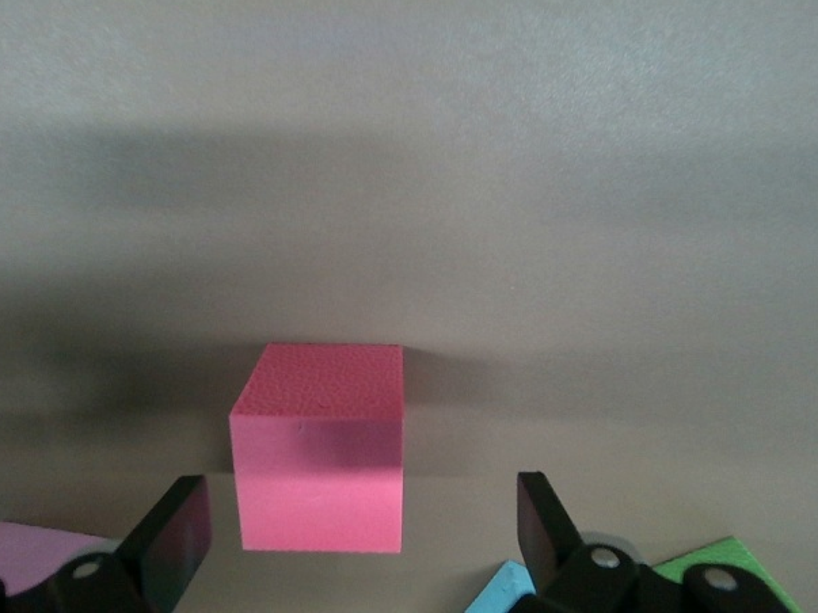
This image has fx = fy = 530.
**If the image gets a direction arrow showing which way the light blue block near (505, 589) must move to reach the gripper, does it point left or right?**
left

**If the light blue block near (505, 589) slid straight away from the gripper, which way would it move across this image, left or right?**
right

